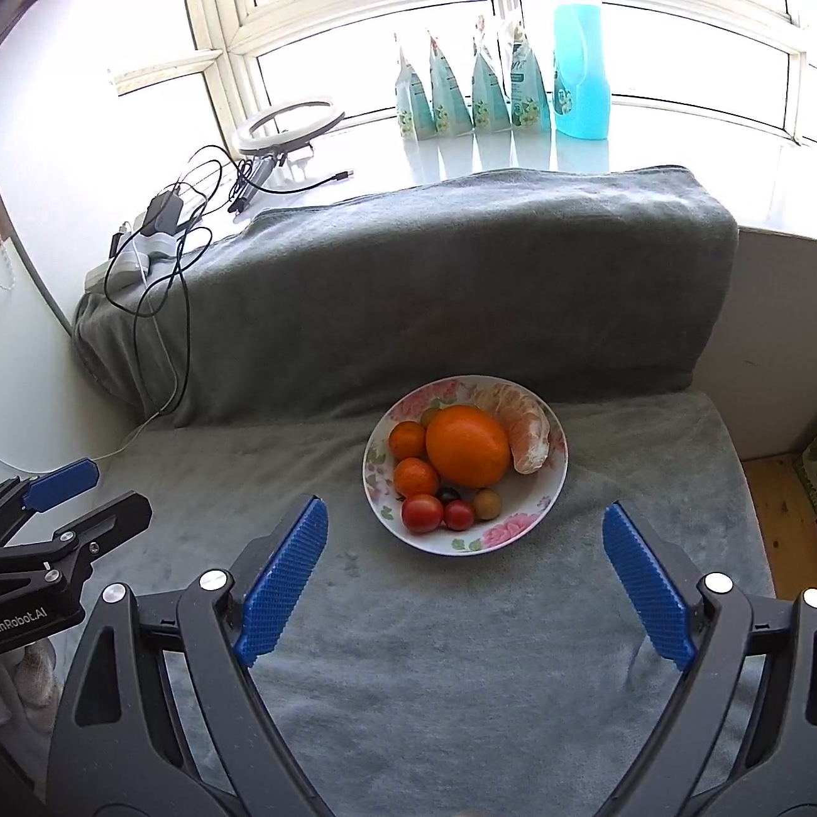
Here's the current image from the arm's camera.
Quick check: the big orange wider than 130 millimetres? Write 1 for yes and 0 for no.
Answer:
0
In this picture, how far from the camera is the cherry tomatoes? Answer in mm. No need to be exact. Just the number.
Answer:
287
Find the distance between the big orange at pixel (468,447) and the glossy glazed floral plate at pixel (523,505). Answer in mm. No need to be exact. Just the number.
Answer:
67
